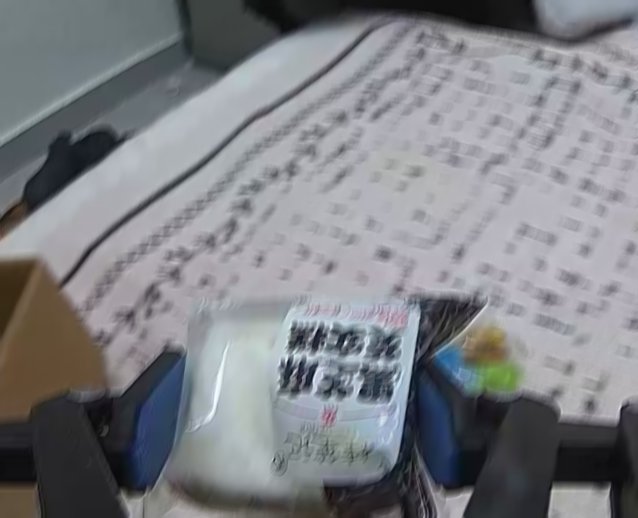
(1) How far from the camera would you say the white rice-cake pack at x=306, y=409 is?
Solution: about 12.0 cm
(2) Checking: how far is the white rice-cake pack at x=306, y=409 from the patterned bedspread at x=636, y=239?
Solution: about 31.3 cm
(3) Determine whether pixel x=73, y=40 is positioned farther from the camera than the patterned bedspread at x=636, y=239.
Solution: yes
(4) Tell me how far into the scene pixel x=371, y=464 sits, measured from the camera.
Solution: about 11.4 cm
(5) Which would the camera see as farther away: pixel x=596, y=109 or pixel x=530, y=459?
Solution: pixel x=596, y=109
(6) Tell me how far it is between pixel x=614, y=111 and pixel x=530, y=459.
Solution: about 44.2 cm
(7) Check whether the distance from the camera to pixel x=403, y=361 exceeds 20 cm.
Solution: no
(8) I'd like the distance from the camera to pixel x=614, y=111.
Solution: about 45.3 cm
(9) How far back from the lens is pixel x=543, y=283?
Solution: about 35.2 cm
